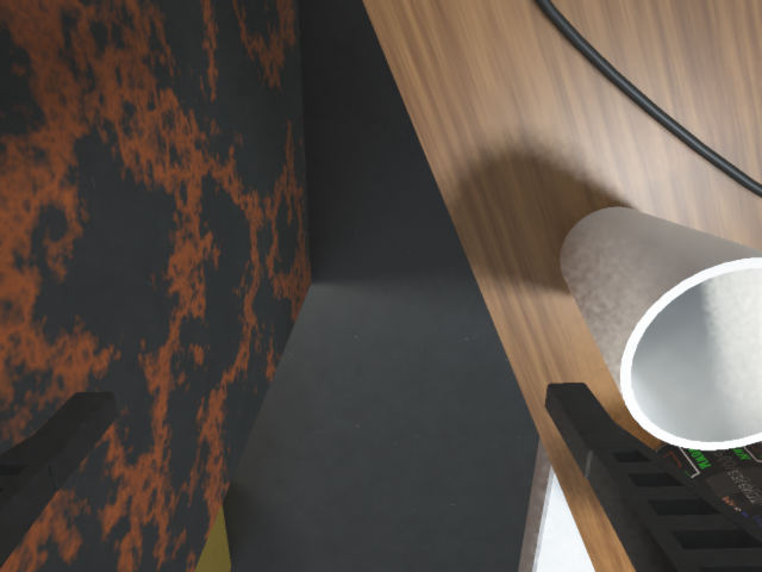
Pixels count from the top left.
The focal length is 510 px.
Straight-line range from the fingertips to the cup: 0.161 m.
To line up with point 150,460, the gripper must shift left.
In the end effector's own frame, reaching point 675,249 takes a move of 0.106 m to the right, 0.020 m up and 0.053 m forward.
The gripper's vertical error to point 150,460, expressed in its own frame, is 0.222 m down.
The remaining forward travel before the fingers are even with point 191,244 is 0.395 m.
For the fingers to line up with point 191,244, the hand should shift 0.171 m to the left.
